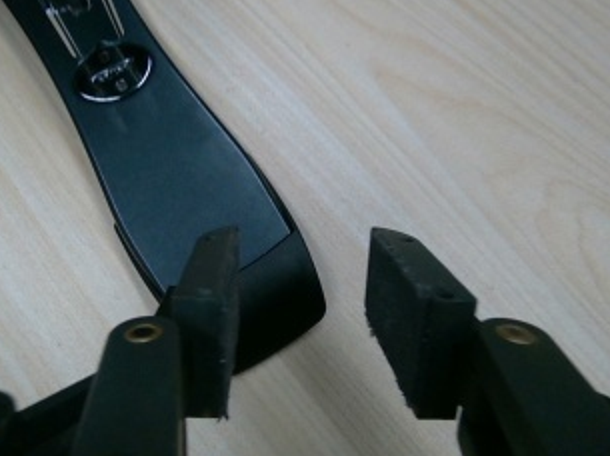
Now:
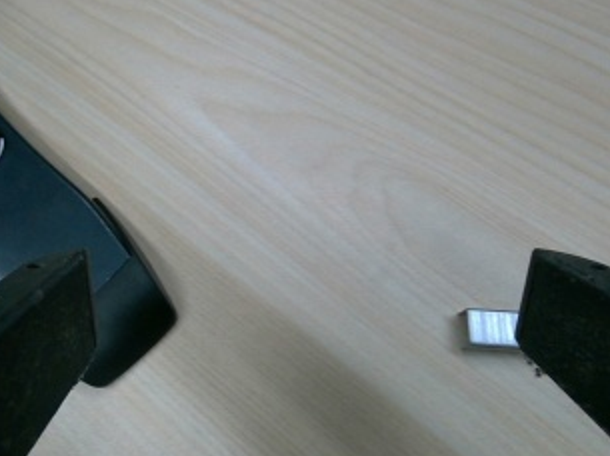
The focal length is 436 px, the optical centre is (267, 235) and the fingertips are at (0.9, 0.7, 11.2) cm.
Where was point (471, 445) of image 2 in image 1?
out of view
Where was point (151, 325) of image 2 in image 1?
[296, 315]
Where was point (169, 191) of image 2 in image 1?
[327, 163]
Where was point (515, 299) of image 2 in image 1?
out of view
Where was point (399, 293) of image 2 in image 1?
[584, 340]
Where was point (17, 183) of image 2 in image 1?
[160, 115]
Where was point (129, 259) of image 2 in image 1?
[289, 234]
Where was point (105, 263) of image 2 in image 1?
[261, 234]
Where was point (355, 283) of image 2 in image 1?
[533, 317]
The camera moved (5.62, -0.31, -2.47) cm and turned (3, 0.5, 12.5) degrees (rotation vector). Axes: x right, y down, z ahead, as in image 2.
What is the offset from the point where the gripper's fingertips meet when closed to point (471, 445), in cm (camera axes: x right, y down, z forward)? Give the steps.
In image 1: out of view, so can't triangulate
Depth by eye ≈ 14.2 cm
Right of the camera = (x - centre x) × depth / focal length = (471 - 267) × 14.2 / 436 = 6.6 cm
Down from the camera = (y - centre y) × depth / focal length = (445 - 235) × 14.2 / 436 = 6.8 cm
Offset = (right, down, depth) - fingertips = (6.6, 6.8, 14.2) - (0.9, 0.7, 11.2) = (5.7, 6.1, 3.0) cm
Would the fingertips close on that exact spot? no
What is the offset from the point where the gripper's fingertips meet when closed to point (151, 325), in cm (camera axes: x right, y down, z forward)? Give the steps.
In image 1: (296, 315)
Lens distortion: small
Corrected for the turn = (296, 315) rotated by (-3, -0.5, -12.5) degrees = (312, 331)
Disparity in x = 312 - 151 = 161 px
Pixels from centre = 312 - 267 = 45 px
Depth = (focal length × move right - pixels from centre × move ahead) / disparity = (436 × 5.62 - 45 × (-2.47)) / 161 = (2450.32 - (-111.15)) / 161 = 2561.47 / 161 = 15.9 cm
Right of the camera = (x - centre x) × depth / focal length = (151 - 267) × 15.9 / 436 = -4.2 cm
Down from the camera = (y - centre y) × depth / focal length = (325 - 235) × 15.9 / 436 = 3.3 cm
Offset = (right, down, depth) - fingertips = (-4.2, 3.3, 15.9) - (0.9, 0.7, 11.2) = (-5.1, 2.6, 4.7) cm
Would the fingertips close on that exact spot? no
